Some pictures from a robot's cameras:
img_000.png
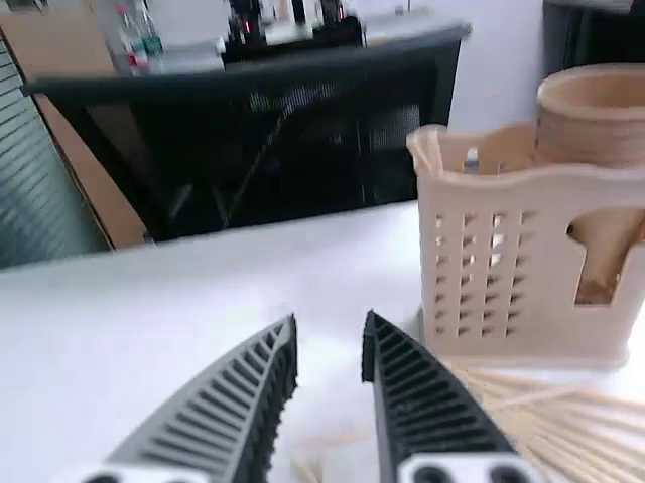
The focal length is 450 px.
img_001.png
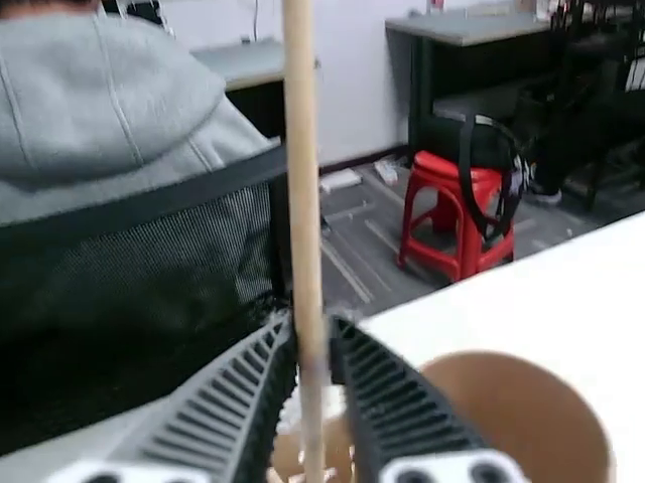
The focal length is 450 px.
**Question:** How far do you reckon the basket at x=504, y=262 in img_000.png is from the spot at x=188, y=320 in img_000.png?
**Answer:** 26.8 cm

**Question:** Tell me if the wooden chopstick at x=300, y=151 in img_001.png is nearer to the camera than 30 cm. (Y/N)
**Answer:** Y

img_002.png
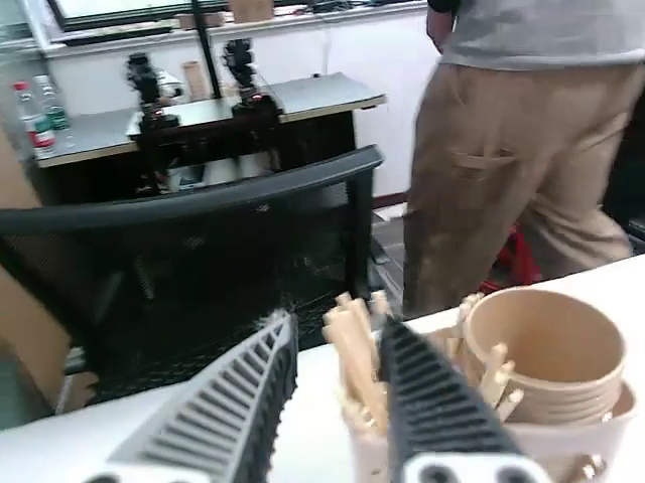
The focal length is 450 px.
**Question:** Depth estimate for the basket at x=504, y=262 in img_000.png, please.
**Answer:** 26.5 cm

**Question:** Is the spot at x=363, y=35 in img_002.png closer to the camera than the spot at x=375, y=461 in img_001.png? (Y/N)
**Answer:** N

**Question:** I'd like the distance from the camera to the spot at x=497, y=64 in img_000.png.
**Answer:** 185.7 cm

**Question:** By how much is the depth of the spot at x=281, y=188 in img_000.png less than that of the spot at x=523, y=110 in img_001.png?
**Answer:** 143.7 cm

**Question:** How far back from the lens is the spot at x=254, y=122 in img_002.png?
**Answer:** 121.1 cm

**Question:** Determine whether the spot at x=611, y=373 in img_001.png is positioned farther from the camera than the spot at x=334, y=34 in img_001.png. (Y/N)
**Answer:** N

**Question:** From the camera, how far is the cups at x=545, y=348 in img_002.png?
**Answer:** 26.3 cm

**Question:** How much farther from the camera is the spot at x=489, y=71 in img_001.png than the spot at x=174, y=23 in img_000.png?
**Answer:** 50.4 cm

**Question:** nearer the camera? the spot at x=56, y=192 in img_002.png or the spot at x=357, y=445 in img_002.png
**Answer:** the spot at x=357, y=445 in img_002.png

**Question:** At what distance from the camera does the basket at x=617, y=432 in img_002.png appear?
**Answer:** 22.3 cm

